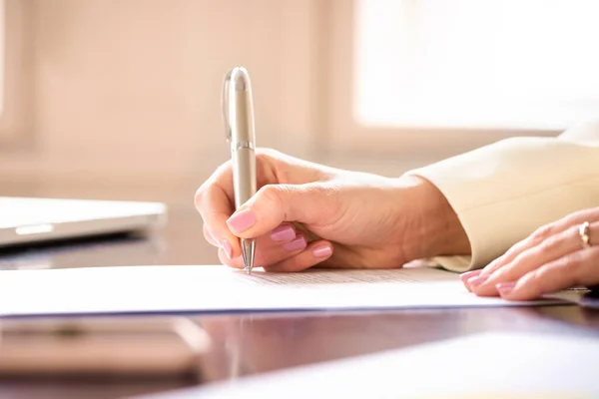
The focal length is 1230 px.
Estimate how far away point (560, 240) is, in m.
0.65
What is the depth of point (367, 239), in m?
0.79
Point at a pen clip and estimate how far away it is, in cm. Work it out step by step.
Location: (226, 106)
Edges: (227, 141), (229, 71)
Span in the image = √((229 − 227)² + (141 − 71)²) = 70 px
Physical span ≈ 4.7 cm
Depth = focal length × physical span / span in the image = 1230 × 4.7 / 70 = 82.6 cm
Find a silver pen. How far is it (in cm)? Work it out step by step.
Location: (242, 145)
Edges: (236, 67), (250, 272)
Span in the image = √((250 − 236)² + (272 − 67)²) = 205 px
Physical span ≈ 12.8 cm
Depth = focal length × physical span / span in the image = 1230 × 12.8 / 205 = 76.8 cm
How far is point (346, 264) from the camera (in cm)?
79.1
